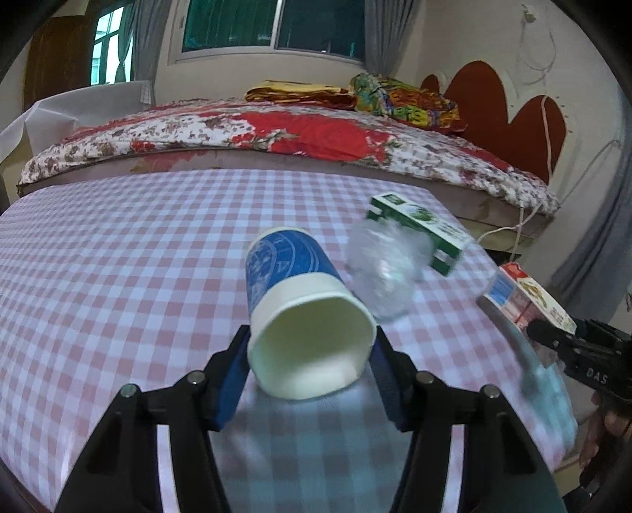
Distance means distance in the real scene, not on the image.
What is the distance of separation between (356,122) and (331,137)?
0.14 meters

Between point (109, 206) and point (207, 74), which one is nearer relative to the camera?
point (109, 206)

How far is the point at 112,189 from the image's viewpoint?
0.32 metres

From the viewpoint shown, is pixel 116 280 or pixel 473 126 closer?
pixel 116 280

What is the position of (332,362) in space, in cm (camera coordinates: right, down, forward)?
(1.4, 5.3, 13.1)

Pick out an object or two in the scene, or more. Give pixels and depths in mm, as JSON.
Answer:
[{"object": "paper cup", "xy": [304, 320], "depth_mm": 109}]

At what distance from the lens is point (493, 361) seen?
0.524ft

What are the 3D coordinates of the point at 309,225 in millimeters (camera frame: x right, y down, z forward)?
(1, -52, 285)

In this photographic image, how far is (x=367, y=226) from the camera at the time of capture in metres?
0.20

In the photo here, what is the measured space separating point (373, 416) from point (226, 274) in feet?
0.55

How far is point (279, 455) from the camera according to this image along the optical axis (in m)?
0.11

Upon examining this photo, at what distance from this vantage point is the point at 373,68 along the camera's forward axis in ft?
4.54

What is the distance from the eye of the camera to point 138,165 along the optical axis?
1.265 feet

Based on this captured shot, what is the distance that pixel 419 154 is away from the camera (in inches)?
17.81

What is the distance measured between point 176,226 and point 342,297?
0.24 metres

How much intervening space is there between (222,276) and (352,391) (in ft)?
0.48

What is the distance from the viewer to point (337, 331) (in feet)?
0.39
